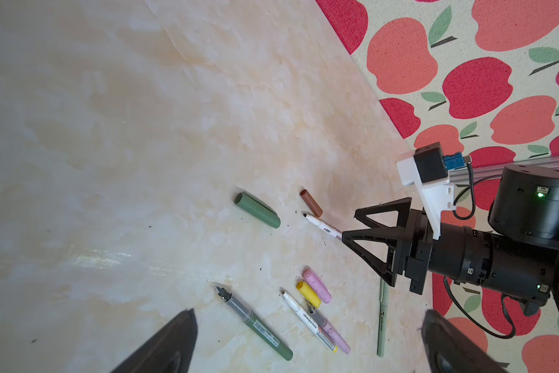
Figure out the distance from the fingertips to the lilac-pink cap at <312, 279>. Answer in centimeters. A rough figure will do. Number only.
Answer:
21
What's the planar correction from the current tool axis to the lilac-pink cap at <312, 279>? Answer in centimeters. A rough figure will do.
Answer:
right by 1 / down by 14
